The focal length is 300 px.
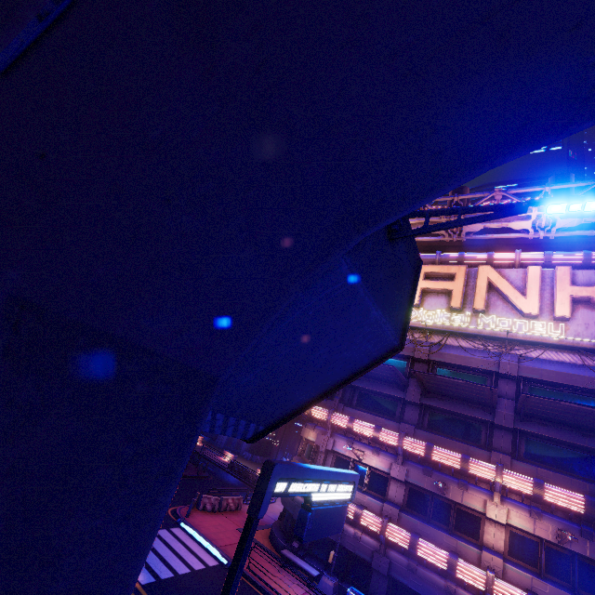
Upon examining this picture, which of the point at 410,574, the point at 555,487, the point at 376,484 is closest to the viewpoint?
the point at 555,487

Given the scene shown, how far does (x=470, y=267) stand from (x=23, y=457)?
2520 centimetres

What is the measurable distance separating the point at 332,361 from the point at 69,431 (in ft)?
17.4

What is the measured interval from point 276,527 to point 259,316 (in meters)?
24.7

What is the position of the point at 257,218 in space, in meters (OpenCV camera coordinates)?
(-0.33, -0.66, 2.51)

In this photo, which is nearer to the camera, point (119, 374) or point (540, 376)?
point (119, 374)

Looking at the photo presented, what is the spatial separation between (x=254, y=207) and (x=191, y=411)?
6.62ft

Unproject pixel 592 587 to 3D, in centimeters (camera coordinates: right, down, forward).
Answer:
(1319, 1294, 1330)

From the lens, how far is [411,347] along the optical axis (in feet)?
70.8

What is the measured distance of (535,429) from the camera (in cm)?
1617

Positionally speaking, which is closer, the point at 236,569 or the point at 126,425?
the point at 126,425

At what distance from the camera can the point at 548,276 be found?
18484 millimetres

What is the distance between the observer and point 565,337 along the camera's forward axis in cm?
1662

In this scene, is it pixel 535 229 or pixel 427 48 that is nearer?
pixel 427 48

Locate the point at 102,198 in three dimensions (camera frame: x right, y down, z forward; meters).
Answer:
(-1.21, -0.61, 1.84)

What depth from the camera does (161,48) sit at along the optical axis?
1.63 meters

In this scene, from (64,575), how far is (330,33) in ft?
13.4

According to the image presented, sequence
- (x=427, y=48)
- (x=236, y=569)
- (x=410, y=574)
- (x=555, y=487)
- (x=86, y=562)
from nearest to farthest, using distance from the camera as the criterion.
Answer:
(x=427, y=48) → (x=86, y=562) → (x=236, y=569) → (x=555, y=487) → (x=410, y=574)

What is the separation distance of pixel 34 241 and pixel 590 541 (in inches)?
869

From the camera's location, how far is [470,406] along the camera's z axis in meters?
18.1

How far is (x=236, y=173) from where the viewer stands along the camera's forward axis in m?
2.21

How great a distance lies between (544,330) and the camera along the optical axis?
17.2m

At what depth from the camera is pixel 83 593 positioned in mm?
2232
